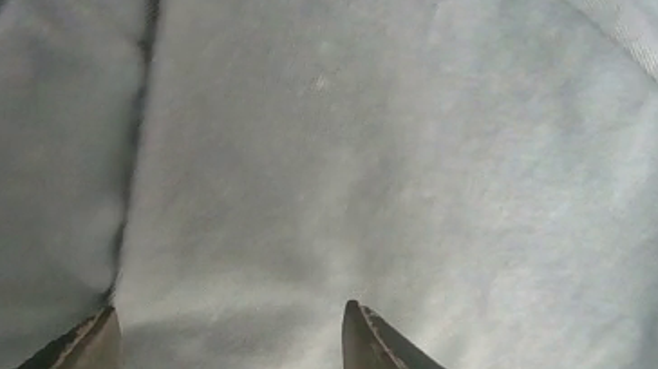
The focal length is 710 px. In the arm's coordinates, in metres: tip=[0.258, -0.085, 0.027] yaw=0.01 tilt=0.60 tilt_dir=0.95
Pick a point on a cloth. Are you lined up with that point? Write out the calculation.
Cloth: at (230, 71)
Where the gripper would land if it went straight down: (203, 296)
Offset right in the image: about 0.008 m
Offset up in the image: about 0.050 m
Image right, in the arm's axes = (cos(yaw), sin(yaw)) = (cos(0.01), sin(0.01)) = (1.000, 0.010)
Image up, in the arm's axes = (-sin(yaw), cos(yaw)) = (-0.010, 1.000)
Move = offset right * image right + offset up * image up = 0.008 * (1.000, 0.010) + 0.050 * (-0.010, 1.000) = (0.007, 0.050) m
New position = tip + move = (0.258, -0.085) + (0.007, 0.050) = (0.265, -0.035) m
Length of the move = sqrt(0.007^2 + 0.050^2) = 0.050 m
Lined up (within 0.02 m)? 0.050 >= 0.02, so no
